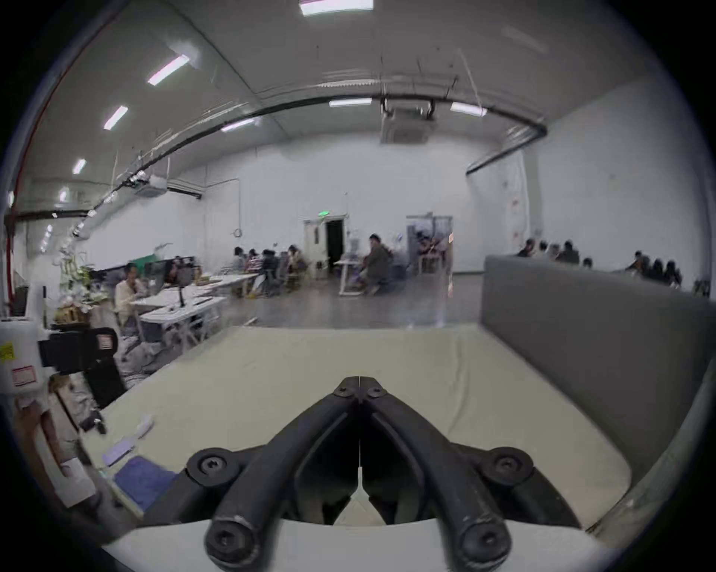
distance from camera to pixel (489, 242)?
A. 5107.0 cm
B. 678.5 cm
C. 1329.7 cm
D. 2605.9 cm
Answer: B. 678.5 cm
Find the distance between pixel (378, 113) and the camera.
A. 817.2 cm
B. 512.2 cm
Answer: B. 512.2 cm
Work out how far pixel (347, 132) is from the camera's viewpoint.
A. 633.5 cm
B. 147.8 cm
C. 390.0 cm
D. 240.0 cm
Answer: A. 633.5 cm
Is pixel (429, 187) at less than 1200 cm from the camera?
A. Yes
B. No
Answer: A. Yes
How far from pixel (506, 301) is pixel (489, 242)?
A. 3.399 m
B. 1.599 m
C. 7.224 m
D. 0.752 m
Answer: C. 7.224 m
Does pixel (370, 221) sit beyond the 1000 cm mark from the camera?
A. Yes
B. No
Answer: B. No
